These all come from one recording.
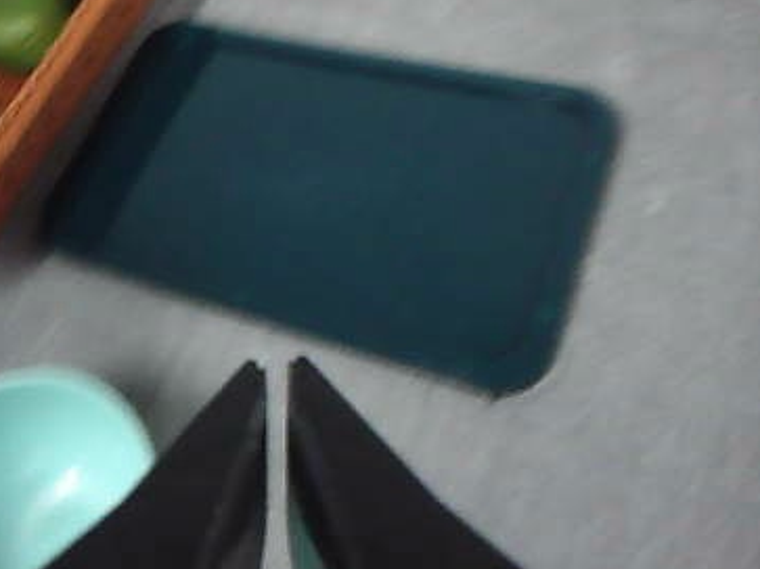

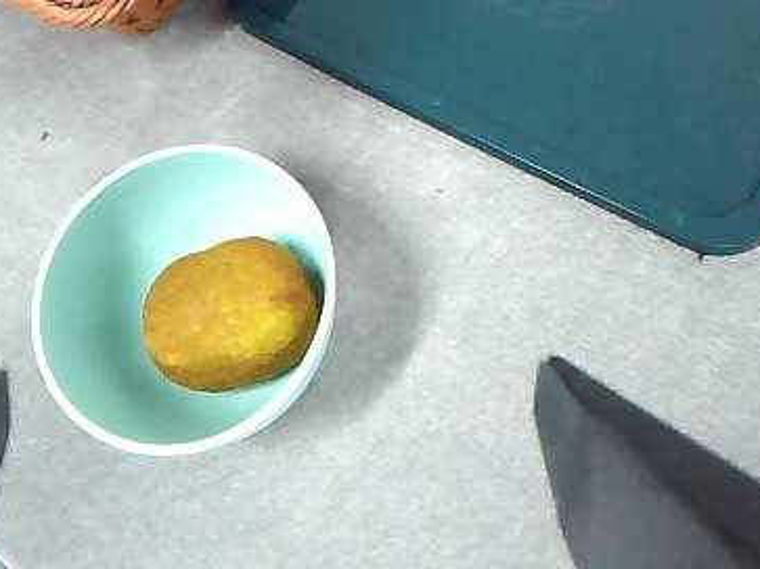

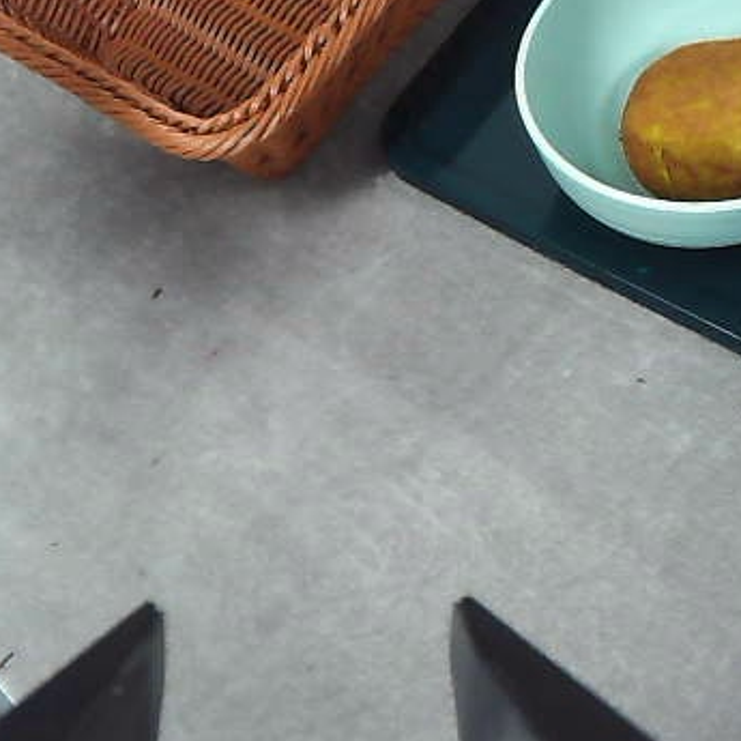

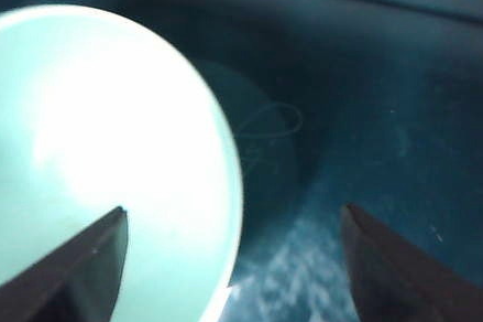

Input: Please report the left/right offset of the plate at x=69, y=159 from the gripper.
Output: 7 centimeters to the left
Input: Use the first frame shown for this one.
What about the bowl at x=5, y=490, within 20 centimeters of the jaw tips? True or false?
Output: False
